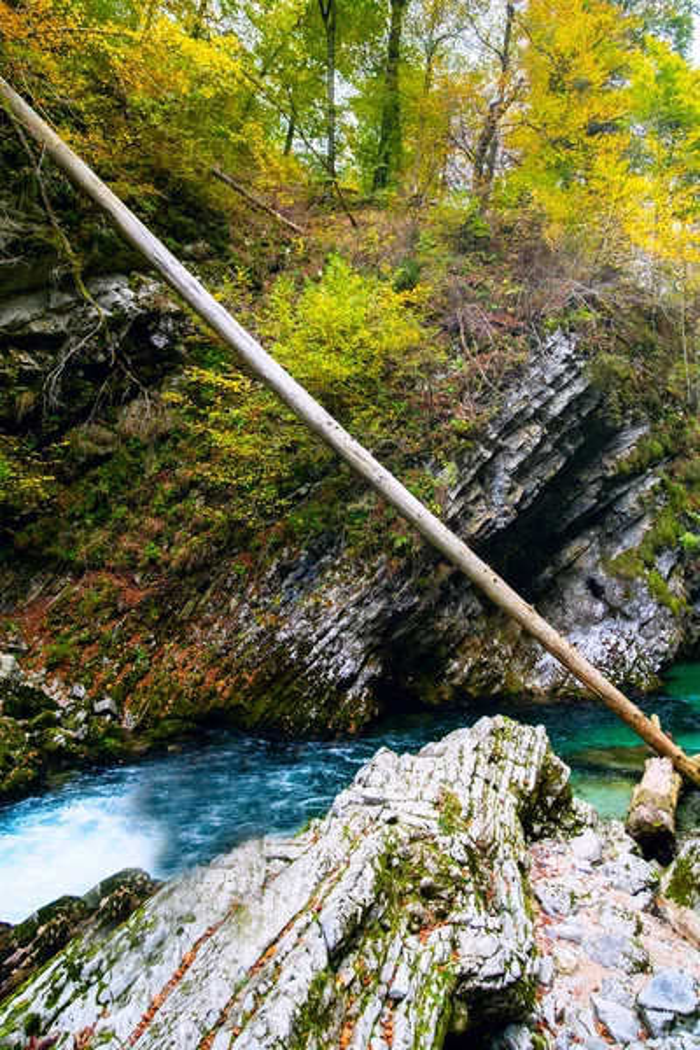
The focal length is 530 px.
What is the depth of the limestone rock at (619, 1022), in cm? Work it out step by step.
Endpoints: (595, 994), (631, 1043)
Actual size ≈ 34.0 cm
Apparent size = √((631 − 595)² + (1043 − 994)²) = 61 px
Distance from the camera = focal length × actual size / apparent size = 530 × 34.0 / 61 = 295.4 cm
